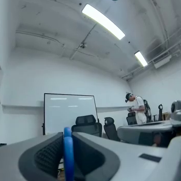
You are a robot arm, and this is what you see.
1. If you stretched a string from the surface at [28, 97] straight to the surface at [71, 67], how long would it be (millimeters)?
In the real scene, the surface at [28, 97] and the surface at [71, 67] are separated by 1531 mm, point to point.
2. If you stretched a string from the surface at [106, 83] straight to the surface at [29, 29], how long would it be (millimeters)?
In the real scene, the surface at [106, 83] and the surface at [29, 29] are separated by 3147 mm, point to point.
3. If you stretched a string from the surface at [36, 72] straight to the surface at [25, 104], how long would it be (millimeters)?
In the real scene, the surface at [36, 72] and the surface at [25, 104] are separated by 810 mm, point to point.
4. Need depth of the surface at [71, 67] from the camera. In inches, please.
Measured from the camera, the surface at [71, 67] is 91.0 in away.
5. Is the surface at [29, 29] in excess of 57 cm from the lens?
yep
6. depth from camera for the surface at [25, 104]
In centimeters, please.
In camera coordinates, the surface at [25, 104] has a depth of 109.8 cm.
